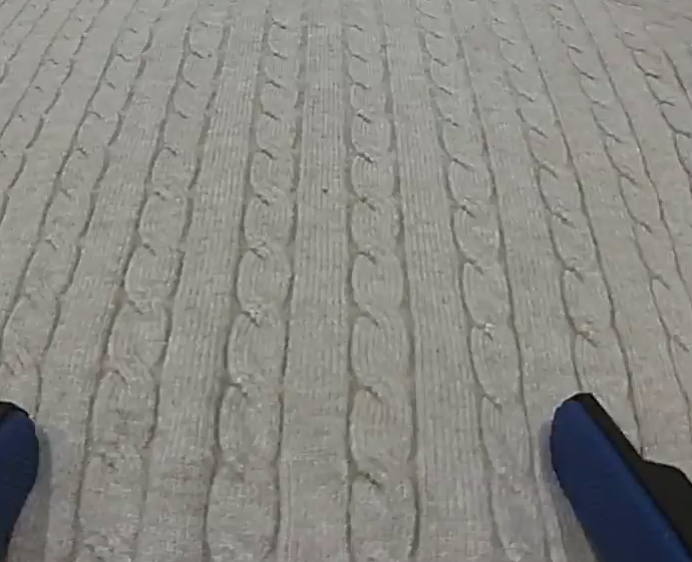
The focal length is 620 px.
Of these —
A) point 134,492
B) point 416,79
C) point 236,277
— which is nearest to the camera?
point 134,492

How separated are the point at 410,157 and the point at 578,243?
5.3 cm

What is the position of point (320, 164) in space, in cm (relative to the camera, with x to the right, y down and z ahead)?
(-0.7, -3.2, 16.6)

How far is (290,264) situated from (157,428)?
50mm

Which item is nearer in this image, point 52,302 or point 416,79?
point 52,302

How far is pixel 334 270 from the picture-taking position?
0.475 feet

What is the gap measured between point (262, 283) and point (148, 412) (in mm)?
41

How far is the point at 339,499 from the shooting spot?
113 millimetres

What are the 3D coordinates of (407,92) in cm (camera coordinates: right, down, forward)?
(2.0, -6.0, 18.7)

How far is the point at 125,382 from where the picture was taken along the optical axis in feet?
0.408

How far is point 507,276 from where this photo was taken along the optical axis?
0.479 feet

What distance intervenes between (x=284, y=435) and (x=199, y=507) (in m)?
0.023

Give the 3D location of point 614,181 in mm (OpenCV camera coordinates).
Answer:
(80, -28, 168)

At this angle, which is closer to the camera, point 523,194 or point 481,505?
point 481,505

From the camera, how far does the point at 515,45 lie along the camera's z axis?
208mm

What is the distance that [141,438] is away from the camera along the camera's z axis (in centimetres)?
11.7

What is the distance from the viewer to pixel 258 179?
16.2 centimetres

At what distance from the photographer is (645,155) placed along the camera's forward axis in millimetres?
175

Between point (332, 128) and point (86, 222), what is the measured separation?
0.248 ft

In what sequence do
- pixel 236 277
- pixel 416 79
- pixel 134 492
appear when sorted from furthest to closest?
pixel 416 79
pixel 236 277
pixel 134 492

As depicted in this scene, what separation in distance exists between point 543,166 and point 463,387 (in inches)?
3.01

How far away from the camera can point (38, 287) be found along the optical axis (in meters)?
0.136

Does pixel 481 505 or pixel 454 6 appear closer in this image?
pixel 481 505
